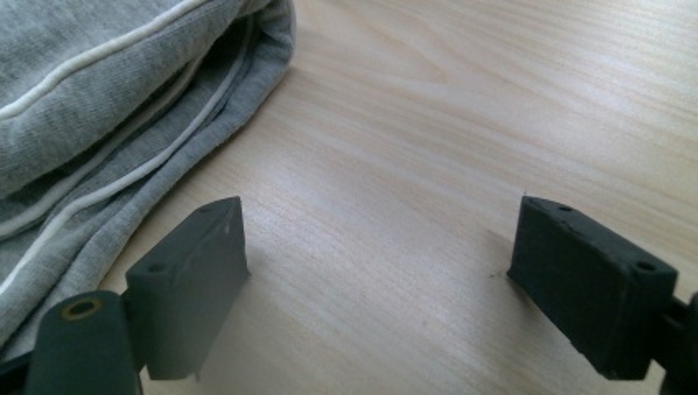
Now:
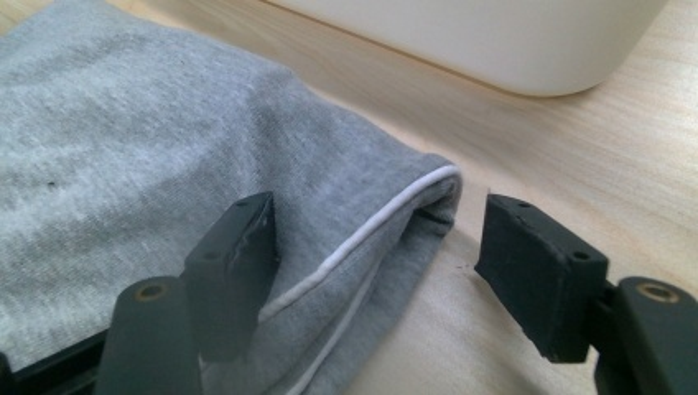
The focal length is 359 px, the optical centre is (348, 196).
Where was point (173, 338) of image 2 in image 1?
on the gripper
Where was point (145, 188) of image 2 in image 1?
out of view
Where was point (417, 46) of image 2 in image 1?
out of view
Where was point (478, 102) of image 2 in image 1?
out of view
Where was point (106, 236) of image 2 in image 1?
out of view
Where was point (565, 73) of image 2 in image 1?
out of view
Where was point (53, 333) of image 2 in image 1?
out of view
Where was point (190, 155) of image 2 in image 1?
out of view
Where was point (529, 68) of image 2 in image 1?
out of view
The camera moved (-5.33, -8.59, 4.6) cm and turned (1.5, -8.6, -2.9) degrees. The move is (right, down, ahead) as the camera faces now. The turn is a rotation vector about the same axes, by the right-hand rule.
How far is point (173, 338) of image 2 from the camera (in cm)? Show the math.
In image 1: it moves with the camera, so can't triangulate
Depth ≈ 5.4 cm
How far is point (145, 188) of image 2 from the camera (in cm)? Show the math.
In image 1: out of view, so can't triangulate
Depth ≈ 10.0 cm
